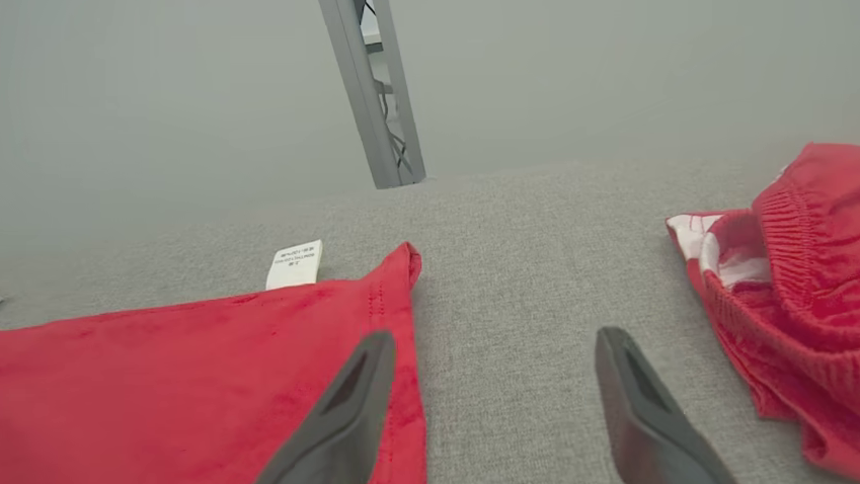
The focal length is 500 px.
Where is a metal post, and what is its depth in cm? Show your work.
Pixel: (359, 49)
Endpoints: (331, 44), (395, 30)
Span in pixels = √((395 − 331)² + (44 − 30)²) = 66 px
Actual span ≈ 7.6 cm
Distance from the camera = focal length × actual span / span in pixels = 500 × 7.6 / 66 = 57.6 cm
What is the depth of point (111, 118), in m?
0.590
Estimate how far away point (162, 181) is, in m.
0.641
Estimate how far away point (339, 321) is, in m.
0.214
